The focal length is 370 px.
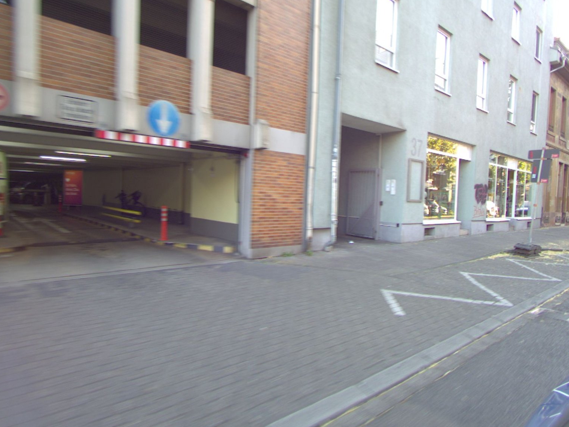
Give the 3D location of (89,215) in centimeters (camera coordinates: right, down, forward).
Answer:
(-773, 8, 1441)

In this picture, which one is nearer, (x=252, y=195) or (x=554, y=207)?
(x=252, y=195)

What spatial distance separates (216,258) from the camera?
7.19m

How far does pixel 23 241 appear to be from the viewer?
763cm

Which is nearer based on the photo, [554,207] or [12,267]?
[12,267]

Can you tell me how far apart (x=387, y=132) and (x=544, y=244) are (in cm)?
614

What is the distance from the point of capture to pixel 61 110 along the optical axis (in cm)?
500

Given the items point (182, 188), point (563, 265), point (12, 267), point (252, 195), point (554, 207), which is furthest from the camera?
point (554, 207)

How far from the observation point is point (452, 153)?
13105 mm

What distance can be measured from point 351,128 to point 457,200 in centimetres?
476

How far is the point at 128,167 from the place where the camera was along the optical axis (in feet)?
54.4

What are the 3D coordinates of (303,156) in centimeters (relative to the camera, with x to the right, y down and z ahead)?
(43, -122, 824)

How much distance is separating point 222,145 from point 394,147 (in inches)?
237

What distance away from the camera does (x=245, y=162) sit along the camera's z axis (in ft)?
24.9

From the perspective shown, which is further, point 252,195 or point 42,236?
point 42,236

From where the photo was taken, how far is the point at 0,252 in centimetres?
658

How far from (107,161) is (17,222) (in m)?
3.88

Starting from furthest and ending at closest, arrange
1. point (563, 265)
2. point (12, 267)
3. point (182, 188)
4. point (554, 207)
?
point (554, 207) > point (182, 188) > point (563, 265) > point (12, 267)

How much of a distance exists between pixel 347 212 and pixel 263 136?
598 cm

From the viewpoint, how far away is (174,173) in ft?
43.0

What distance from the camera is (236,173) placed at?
8444 mm

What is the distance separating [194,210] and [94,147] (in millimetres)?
2933

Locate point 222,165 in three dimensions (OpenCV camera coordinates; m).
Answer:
(-1.55, -1.13, 9.11)
